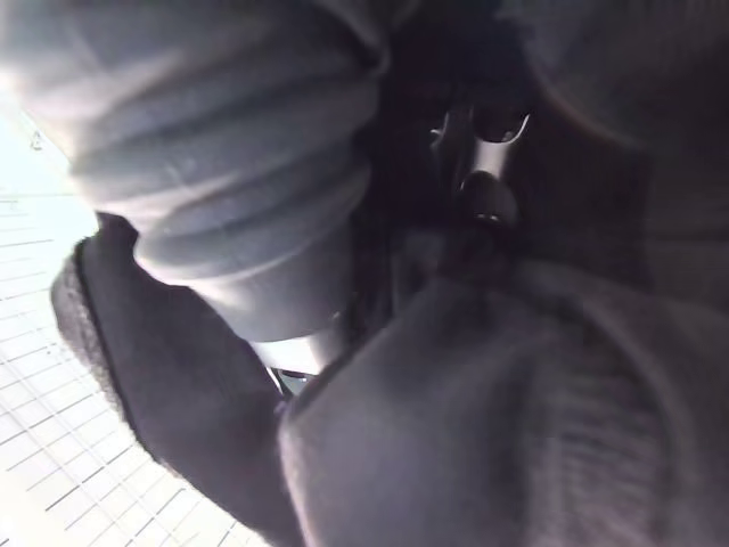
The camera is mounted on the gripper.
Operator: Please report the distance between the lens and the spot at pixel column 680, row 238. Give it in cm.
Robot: In this image, the depth of the spot at pixel column 680, row 238 is roughly 6.2cm.
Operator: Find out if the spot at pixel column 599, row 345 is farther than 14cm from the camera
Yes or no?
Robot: no
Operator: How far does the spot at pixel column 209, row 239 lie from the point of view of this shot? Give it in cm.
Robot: Relative to the camera, the spot at pixel column 209, row 239 sits at a depth of 5.2cm.
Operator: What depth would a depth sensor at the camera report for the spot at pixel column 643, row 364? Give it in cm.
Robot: The range from the camera to the spot at pixel column 643, row 364 is 6.2cm.
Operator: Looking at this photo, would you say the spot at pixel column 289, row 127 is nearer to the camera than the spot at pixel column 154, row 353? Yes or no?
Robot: yes
